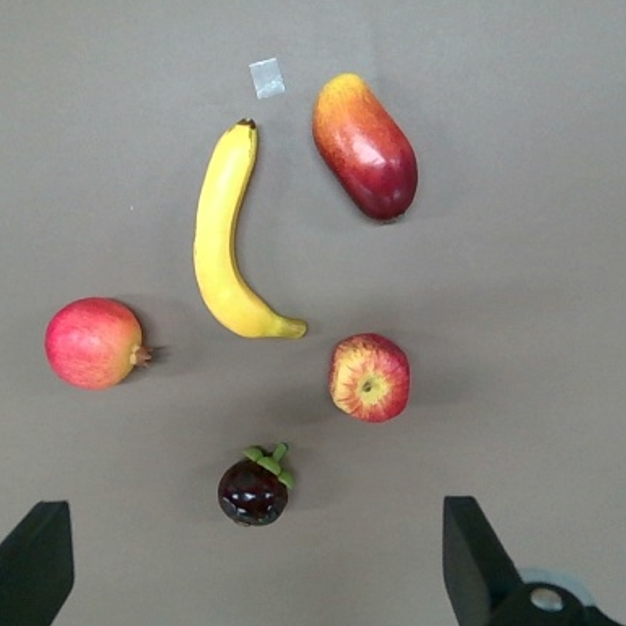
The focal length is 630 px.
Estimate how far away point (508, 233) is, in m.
0.544
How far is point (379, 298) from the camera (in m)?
0.557
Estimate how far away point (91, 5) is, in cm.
52.6
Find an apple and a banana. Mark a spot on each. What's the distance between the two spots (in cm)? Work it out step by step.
Apple: at (369, 374), depth ≈ 50.2 cm
Banana: at (239, 309), depth ≈ 53.0 cm
Offset in the image plane ≈ 11.7 cm
Depth offset = 53.0 - 50.2 = 2.8 cm
Total distance = √(offset in the image plane² + depth offset²) = √(11.7² + 2.8²) = 12.0 cm
